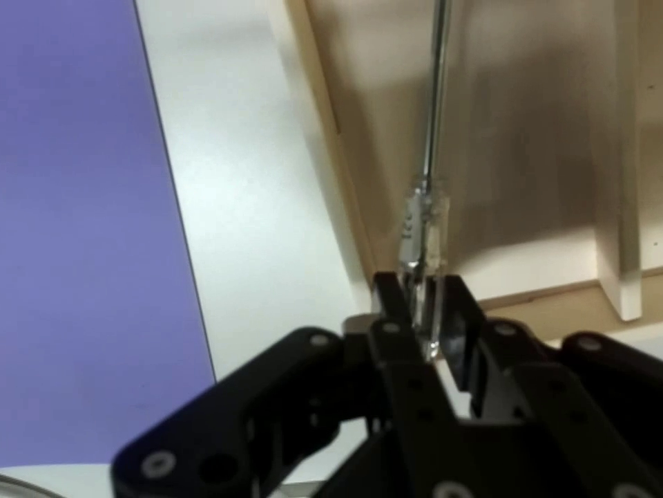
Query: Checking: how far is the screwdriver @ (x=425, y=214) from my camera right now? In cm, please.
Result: 16.3 centimetres
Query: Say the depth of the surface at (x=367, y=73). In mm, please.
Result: 162 millimetres
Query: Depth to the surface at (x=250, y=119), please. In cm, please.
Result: 17.5 centimetres
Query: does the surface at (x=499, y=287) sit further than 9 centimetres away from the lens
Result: Yes
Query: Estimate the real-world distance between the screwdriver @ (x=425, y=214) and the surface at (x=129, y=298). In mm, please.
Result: 127 millimetres
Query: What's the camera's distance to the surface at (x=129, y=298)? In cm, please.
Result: 21.0 centimetres
